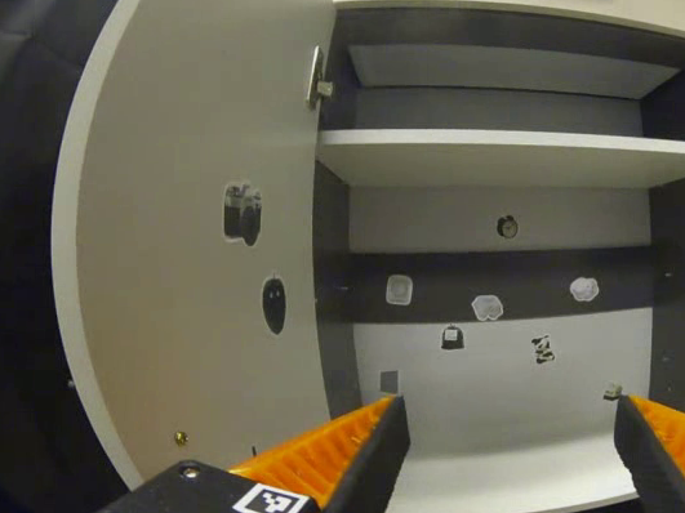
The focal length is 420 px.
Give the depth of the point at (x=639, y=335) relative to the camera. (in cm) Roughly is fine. About 35 cm
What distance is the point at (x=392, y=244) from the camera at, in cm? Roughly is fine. About 40 cm
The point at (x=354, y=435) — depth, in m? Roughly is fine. About 0.13 m
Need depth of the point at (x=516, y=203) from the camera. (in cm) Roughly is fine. About 37 cm
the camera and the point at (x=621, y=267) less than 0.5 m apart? Yep
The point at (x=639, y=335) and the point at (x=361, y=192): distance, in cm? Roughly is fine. About 34 cm
